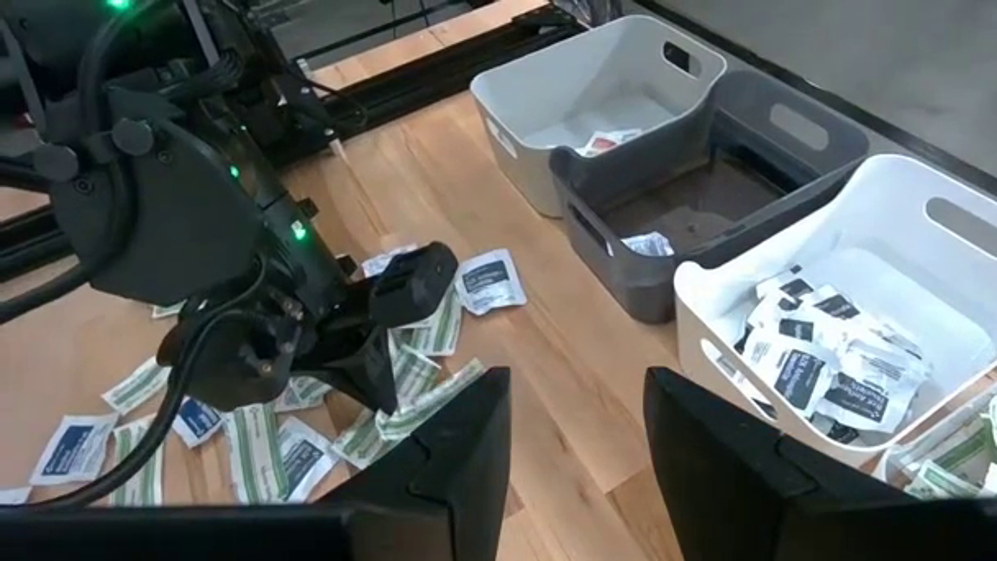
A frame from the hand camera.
1. If the gripper were directly over the green-and-white packet seen at [250, 424] but should be over the thin white packet seen at [489, 289], which way should it shift to correct the error, right or left?
right
2. Which is safer from a crop that removes the bottom part of the photo, the thin white packet seen at [489, 289] or the green-and-white packet seen at [250, 424]?
the thin white packet
3. If you cropped inward from the left edge of this photo, which would be cut off first, the green-and-white packet seen at [250, 424] or the thin white packet seen at [489, 289]?
the green-and-white packet
